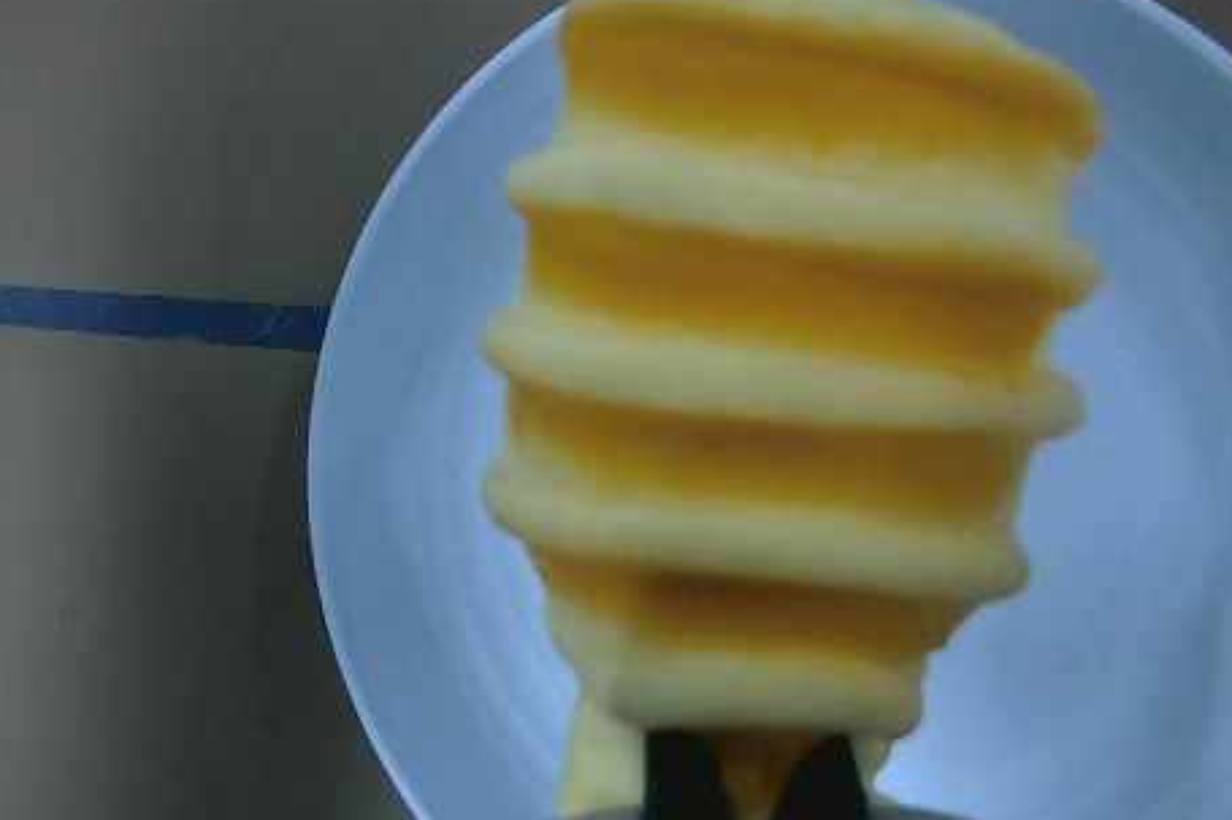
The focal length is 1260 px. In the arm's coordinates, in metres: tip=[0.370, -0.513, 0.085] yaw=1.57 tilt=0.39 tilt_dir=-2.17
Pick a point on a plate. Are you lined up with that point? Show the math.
Plate: at (1200, 686)
Going straight down, the gripper lands at: (856, 645)
Offset right in the picture: about 0.061 m
Offset up in the picture: about -0.006 m
Picture right, in the arm's axes = (cos(yaw), sin(yaw)) = (cos(1.57), sin(1.57)) = (0.001, 1.000)
Picture up, in the arm's axes = (-sin(yaw), cos(yaw)) = (-1.000, 0.001)
Move = offset right * picture right + offset up * picture up = 0.061 * (0.001, 1.000) + (-0.006) * (-1.000, 0.001) = (0.006, 0.061) m
Goal = tip + move = (0.370, -0.513) + (0.006, 0.061) = (0.376, -0.452) m
Length of the move = sqrt(0.006^2 + 0.061^2) = 0.061 m
Lined up (within 0.02 m)? 0.061 >= 0.02, so no
